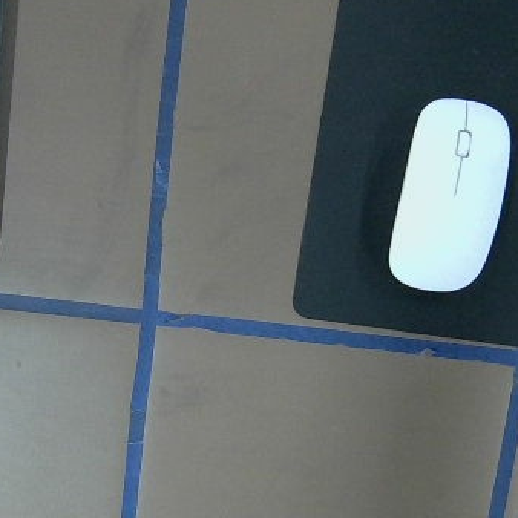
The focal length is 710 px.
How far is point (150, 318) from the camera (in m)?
0.457
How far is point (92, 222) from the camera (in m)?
0.450
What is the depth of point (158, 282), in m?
0.453
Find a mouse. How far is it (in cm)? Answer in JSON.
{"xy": [454, 180], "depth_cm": 41.5}
